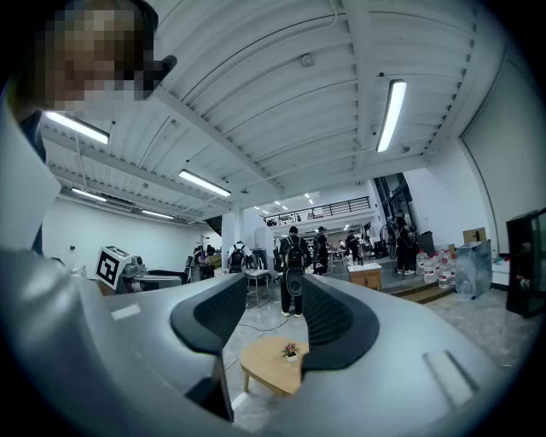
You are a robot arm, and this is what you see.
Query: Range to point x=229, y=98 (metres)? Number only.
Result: 1.135
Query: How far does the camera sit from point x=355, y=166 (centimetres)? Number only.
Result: 243.5
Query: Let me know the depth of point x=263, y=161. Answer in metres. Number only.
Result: 2.340
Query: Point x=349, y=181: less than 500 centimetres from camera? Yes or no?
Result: yes
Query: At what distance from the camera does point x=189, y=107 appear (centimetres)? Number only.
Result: 113.2
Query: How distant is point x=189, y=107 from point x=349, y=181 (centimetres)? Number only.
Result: 330.7
